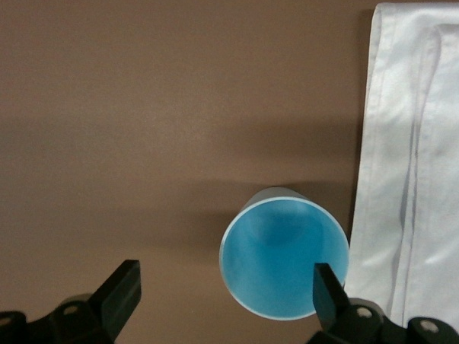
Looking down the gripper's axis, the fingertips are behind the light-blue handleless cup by four inches.
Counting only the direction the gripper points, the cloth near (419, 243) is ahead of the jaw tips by three inches.
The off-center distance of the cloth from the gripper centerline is six inches to the right.
